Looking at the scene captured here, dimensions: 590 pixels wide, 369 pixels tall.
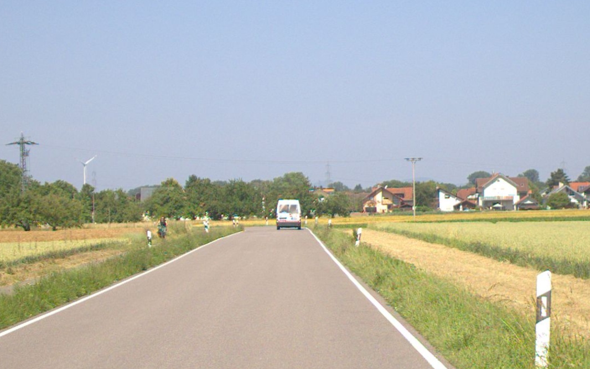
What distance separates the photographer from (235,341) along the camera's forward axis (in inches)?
894

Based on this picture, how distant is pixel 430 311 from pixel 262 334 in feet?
14.7

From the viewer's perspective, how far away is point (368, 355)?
20105mm

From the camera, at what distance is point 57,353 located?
21931 mm

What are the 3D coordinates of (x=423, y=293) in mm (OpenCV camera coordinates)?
(2153, 1823, 31858)

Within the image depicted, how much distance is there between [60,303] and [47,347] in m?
9.68

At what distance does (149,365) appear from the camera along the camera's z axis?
761 inches

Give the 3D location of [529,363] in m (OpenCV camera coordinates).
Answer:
(2.10, 1.59, 16.87)

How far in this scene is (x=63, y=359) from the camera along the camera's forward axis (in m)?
20.9

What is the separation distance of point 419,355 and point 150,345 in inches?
145

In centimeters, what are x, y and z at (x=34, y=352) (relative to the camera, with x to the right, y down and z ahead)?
(-303, 193, 2200)

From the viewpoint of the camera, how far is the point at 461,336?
21643 mm

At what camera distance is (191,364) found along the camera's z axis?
63.2 feet

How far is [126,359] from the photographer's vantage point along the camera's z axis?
801 inches

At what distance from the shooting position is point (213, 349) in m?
21.0
